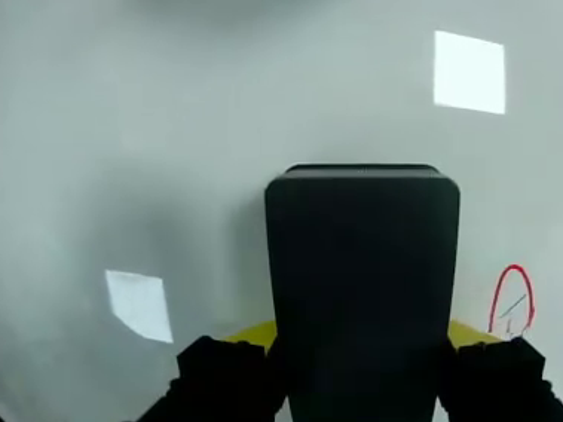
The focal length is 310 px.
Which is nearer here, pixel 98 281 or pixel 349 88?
pixel 349 88

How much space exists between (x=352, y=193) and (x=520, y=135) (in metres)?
0.080

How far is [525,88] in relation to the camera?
0.296 feet

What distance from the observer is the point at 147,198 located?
0.115 m

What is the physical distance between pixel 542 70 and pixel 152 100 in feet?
0.528

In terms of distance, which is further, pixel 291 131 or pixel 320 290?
pixel 291 131

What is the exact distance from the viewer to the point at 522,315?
10.5 cm

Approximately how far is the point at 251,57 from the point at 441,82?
0.228ft

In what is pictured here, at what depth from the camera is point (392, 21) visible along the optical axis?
9.4 cm

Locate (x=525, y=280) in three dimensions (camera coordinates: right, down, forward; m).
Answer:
(0.103, 0.032, 0.102)

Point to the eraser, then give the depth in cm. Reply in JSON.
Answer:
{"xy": [363, 308], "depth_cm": 8.3}

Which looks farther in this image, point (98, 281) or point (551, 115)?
point (98, 281)

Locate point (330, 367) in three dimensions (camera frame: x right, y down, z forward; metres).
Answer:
(0.013, 0.049, 0.088)

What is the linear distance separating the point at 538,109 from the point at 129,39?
173 millimetres

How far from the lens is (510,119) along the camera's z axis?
0.307ft

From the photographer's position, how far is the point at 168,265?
0.388 feet

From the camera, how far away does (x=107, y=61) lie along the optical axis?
0.109 m

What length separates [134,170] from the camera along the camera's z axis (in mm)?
114
